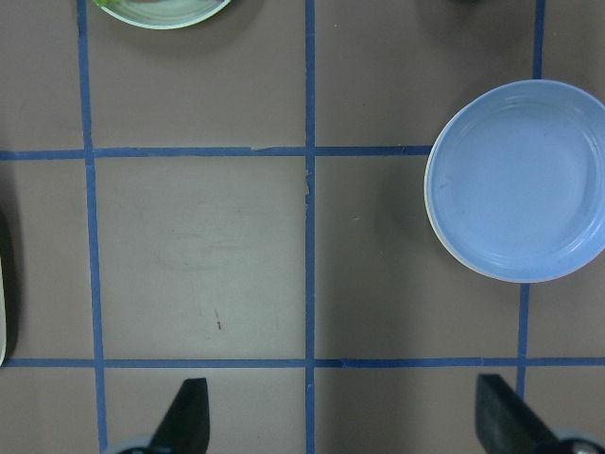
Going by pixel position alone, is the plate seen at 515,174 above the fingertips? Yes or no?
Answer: Yes.
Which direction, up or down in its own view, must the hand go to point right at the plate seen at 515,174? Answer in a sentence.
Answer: As shown by the wrist cam, the gripper reaches the plate seen at 515,174 in aim by moving up.
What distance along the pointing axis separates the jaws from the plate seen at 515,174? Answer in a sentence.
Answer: The gripper's remaining advance to be level with the plate seen at 515,174 is 32.5cm.
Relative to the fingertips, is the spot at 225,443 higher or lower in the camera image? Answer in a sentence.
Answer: In the camera image, the spot at 225,443 appears lower than the fingertips.
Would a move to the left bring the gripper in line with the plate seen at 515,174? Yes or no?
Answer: No.
